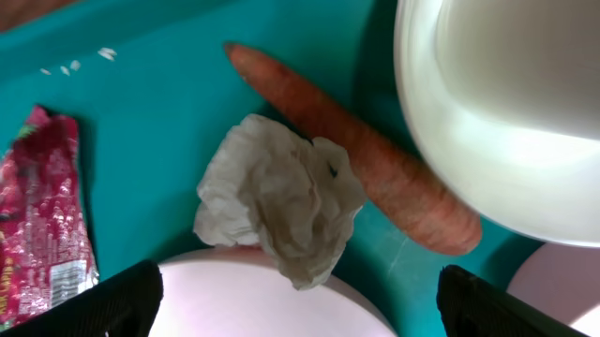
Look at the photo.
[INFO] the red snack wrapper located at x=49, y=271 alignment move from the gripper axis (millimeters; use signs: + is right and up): [-144, -57]
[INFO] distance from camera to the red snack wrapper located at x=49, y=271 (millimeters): 173
